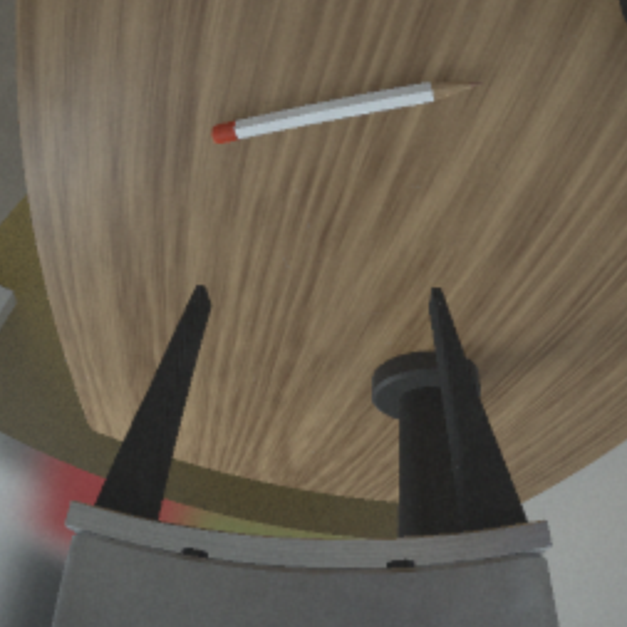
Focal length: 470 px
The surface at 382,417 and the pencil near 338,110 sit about 32.1 centimeters from each other.
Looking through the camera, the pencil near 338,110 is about 20.0 centimeters away.
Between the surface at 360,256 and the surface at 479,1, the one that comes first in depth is the surface at 479,1.
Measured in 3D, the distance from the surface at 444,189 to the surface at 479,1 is 10.4 centimeters.
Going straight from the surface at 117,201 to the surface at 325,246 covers 13.7 centimeters.
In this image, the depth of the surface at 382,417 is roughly 44.8 centimeters.
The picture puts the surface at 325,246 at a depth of 28.1 centimeters.
